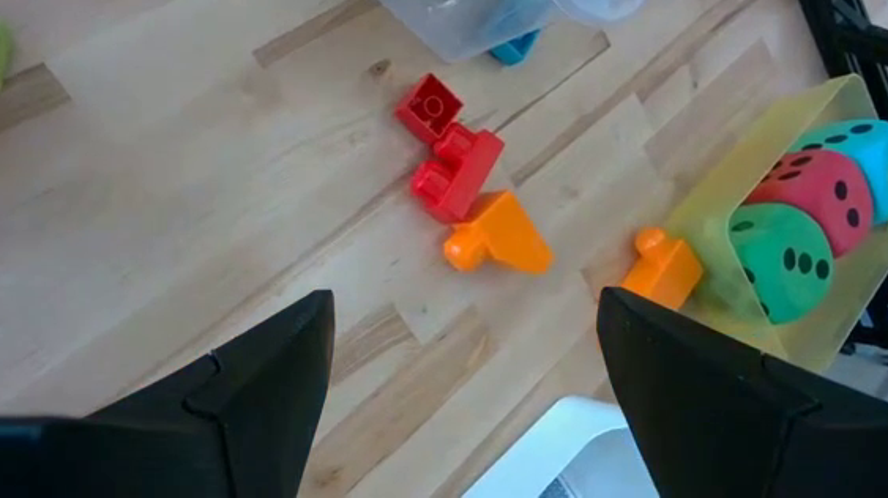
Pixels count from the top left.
Q1. Along the approach direction, how far is the red block seen at column 448, row 177 past the fingertips? Use a full sentence.
A1. The red block seen at column 448, row 177 lies ahead of the gripper tips, along the gripper axis, by 0.227m.

Q2. Robot, how far forward along the approach axis is the orange block seen at column 499, row 235 from your fingertips? Use a full sentence.
A2. Only counting the approach direction, the orange block seen at column 499, row 235 is forward of the fingertip plane by 0.222m.

Q3. Is the gripper's aim off the red block seen at column 448, row 177 by no more than 0.01m?
A3. no

Q4. Need to know: does aligning with the orange block seen at column 499, row 235 require a leftward move of the jaws?
A4. no

